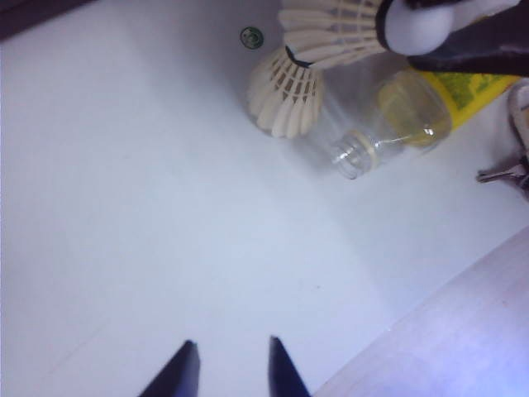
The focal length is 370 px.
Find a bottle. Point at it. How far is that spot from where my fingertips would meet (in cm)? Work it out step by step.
Where the fingertips would meet: at (234, 350), depth: about 9.5 cm
Bottle: at (416, 107), depth: about 25.2 cm
Ahead = object depth - fingertip depth = 25.2 - 9.5 = 15.7 cm
Right of the fingertips: about 10.6 cm
Down from the fingertips: about -9.9 cm
Straight-line distance = sqrt(ahead^2 + right^2 + down^2) = sqrt(15.7^2 + 10.6^2 + (-9.9)^2) = 21.4 cm
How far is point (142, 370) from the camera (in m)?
0.238
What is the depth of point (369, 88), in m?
0.305
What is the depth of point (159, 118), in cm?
27.0
